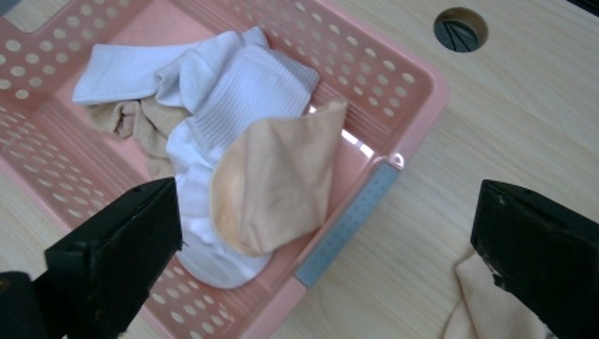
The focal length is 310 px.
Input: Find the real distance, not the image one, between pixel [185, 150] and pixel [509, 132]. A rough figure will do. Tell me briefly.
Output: approx 0.27 metres
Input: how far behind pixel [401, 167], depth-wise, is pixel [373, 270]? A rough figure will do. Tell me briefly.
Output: 0.07 metres, approximately.
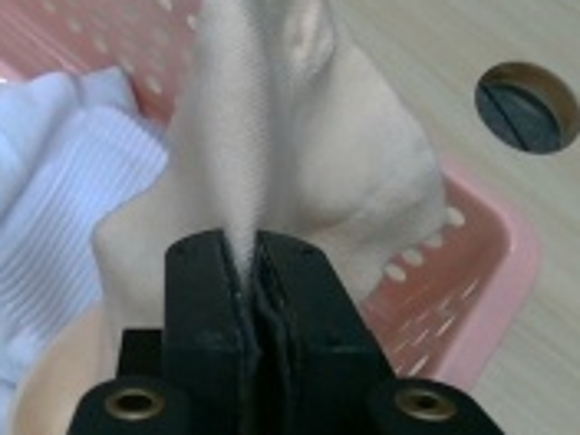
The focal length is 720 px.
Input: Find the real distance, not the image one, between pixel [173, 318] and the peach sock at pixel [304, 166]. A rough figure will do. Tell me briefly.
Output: approx 0.06 metres
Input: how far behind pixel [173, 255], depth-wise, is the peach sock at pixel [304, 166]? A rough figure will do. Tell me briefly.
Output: 0.04 metres, approximately.
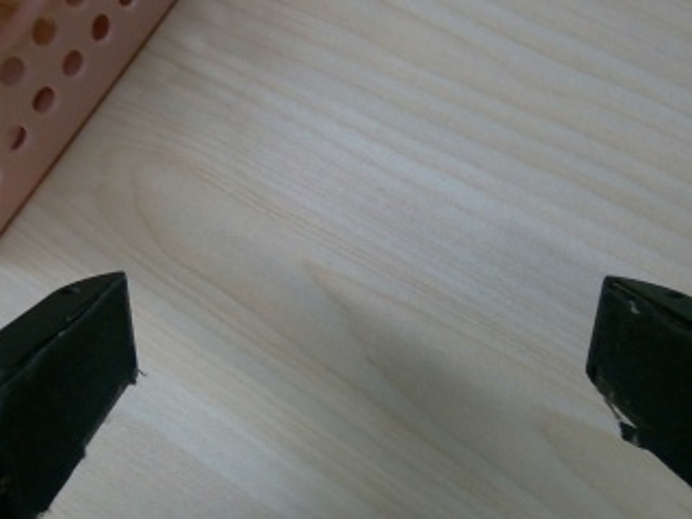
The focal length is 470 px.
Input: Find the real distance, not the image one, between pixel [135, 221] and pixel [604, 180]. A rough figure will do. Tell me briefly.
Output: approx 0.16 metres
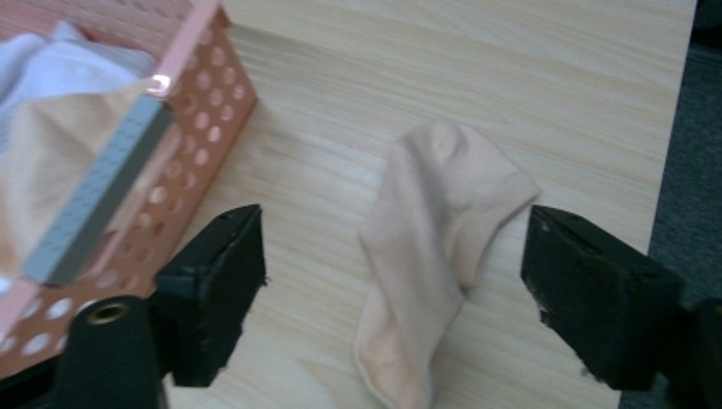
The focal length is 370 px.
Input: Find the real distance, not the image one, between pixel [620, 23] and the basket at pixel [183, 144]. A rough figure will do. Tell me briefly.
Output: approx 0.28 metres
